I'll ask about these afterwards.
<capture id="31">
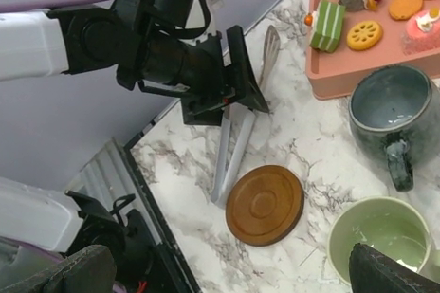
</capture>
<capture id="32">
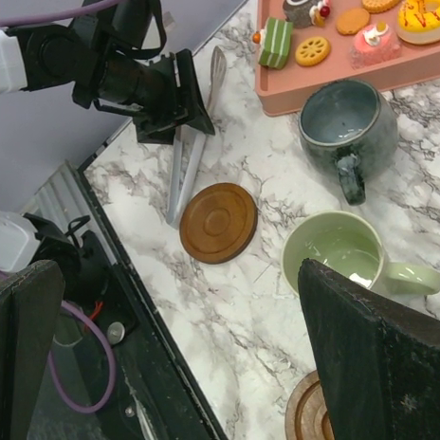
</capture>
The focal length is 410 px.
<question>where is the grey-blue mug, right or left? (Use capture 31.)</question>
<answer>Right</answer>
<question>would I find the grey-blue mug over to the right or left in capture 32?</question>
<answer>Right</answer>
